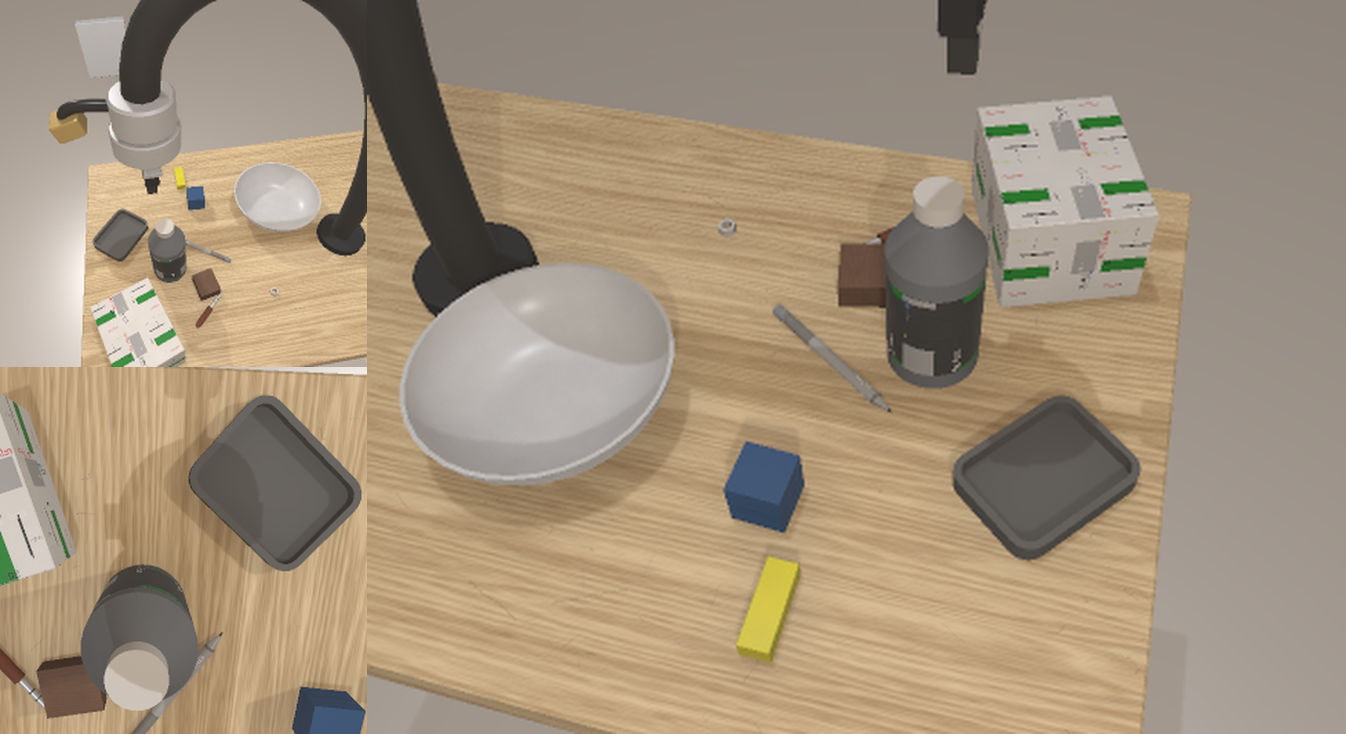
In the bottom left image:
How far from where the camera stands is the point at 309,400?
1.183 feet

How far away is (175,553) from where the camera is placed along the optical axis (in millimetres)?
366

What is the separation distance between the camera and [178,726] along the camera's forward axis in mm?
382

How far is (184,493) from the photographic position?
0.362 m

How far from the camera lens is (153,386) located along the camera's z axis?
1.158 feet

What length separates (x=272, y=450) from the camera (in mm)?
359

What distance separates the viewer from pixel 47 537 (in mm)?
286

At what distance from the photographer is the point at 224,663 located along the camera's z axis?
1.239ft
